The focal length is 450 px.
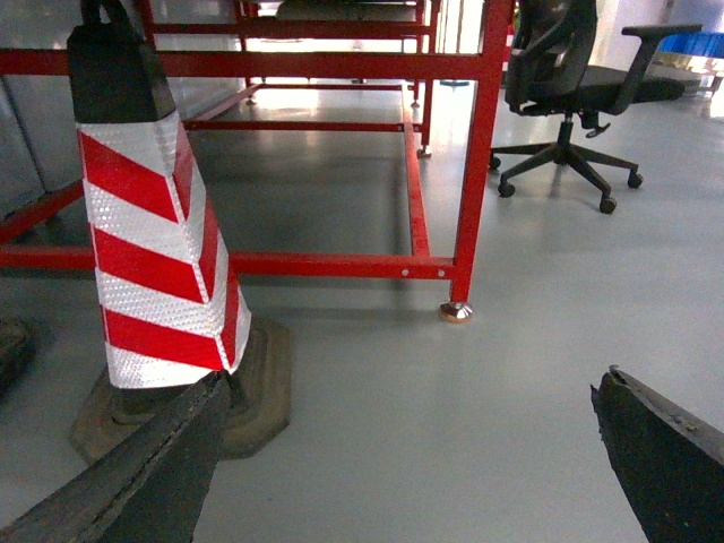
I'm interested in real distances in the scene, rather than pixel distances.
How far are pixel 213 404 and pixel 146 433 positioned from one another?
1.6 cm

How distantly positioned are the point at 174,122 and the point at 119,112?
0.270 ft

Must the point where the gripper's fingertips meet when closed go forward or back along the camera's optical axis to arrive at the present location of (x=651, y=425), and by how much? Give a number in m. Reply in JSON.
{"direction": "back", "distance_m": 0.021}

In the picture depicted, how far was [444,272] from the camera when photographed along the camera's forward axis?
1.03m

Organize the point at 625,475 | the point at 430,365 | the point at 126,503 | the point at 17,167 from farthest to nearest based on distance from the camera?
the point at 17,167 → the point at 430,365 → the point at 625,475 → the point at 126,503

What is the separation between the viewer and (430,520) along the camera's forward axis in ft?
2.21

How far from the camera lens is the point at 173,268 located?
68.2cm

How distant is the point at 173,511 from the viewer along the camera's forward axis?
8.0cm

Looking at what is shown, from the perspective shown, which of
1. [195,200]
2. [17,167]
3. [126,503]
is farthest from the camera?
[17,167]

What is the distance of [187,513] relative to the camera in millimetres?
85

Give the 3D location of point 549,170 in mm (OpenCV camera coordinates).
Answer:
(838, -525, 2090)

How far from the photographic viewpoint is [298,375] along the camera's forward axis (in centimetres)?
92.8

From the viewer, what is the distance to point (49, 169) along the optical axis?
151.8cm

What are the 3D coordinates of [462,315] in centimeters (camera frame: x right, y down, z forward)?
(22.3, 7.7, 108.3)

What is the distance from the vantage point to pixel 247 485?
0.72 meters

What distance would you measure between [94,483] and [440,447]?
0.78m

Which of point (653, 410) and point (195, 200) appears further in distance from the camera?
point (195, 200)

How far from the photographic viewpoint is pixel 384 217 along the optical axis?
5.240 ft

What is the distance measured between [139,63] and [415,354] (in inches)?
28.26

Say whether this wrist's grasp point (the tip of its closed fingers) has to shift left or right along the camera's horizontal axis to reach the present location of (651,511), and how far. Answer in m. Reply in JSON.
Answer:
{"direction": "right", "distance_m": 0.043}

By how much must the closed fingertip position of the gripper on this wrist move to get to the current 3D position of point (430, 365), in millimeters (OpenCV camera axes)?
(121, 153, 855)

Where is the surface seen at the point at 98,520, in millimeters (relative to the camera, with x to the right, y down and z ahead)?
(-38, 33, 63)

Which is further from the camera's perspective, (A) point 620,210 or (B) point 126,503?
(A) point 620,210

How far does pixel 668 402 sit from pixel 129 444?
9.6cm

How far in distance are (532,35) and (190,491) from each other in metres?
1.97

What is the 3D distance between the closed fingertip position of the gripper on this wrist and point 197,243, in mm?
658

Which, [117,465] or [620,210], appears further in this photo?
[620,210]
